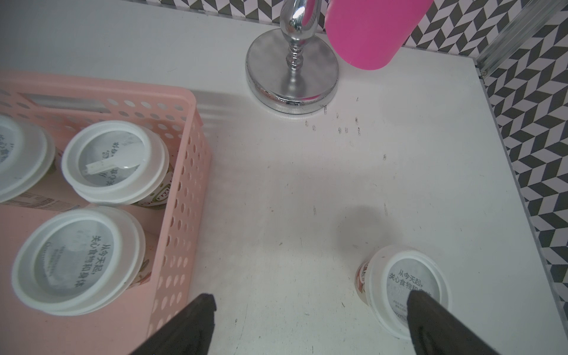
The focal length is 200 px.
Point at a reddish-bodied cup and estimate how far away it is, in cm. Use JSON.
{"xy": [399, 277], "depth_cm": 18.1}
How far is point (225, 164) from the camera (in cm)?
26.3
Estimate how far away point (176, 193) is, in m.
0.160
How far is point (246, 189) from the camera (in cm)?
25.6
